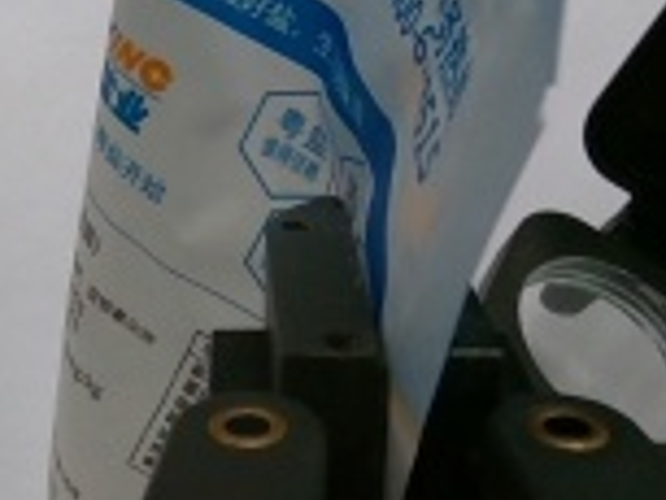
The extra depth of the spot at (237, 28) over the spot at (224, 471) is 58 mm.
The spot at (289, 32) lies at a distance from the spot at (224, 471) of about 70 mm.
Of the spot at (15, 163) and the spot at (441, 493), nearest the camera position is the spot at (441, 493).
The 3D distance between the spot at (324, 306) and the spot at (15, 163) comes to 264 mm.
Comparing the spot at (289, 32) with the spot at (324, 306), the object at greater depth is the spot at (289, 32).
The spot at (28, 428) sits 268 mm from the camera.
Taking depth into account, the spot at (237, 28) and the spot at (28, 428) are 180 mm apart.
